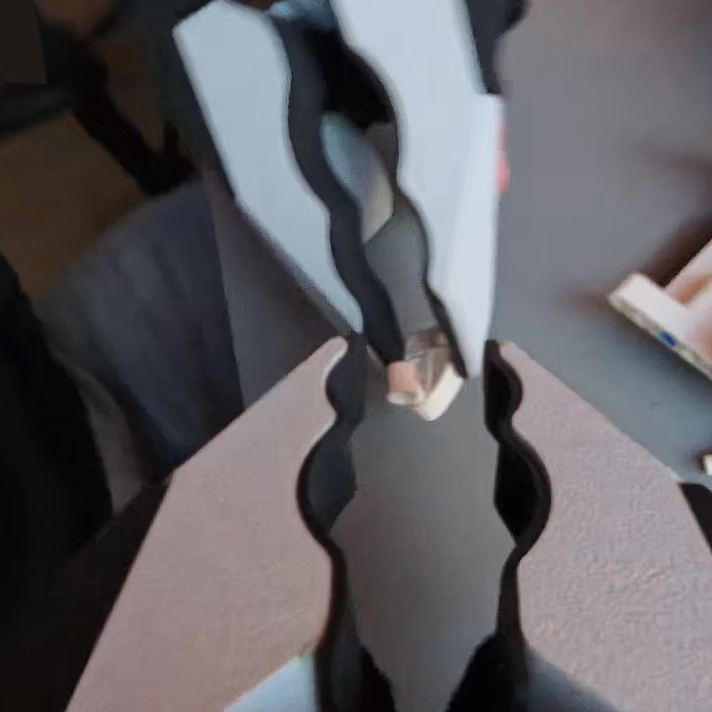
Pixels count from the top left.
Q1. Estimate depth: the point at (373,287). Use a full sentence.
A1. Measured from the camera, the point at (373,287) is 17.9 centimeters away.

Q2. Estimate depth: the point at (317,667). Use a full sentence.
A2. Measured from the camera, the point at (317,667) is 6.8 centimeters away.

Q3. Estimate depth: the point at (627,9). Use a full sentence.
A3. Measured from the camera, the point at (627,9) is 23.5 centimeters away.

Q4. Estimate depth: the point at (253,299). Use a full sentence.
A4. Measured from the camera, the point at (253,299) is 23.6 centimeters away.

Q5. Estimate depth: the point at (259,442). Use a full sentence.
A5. Measured from the camera, the point at (259,442) is 10.4 centimeters away.

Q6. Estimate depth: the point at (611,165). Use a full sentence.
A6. Measured from the camera, the point at (611,165) is 21.1 centimeters away.

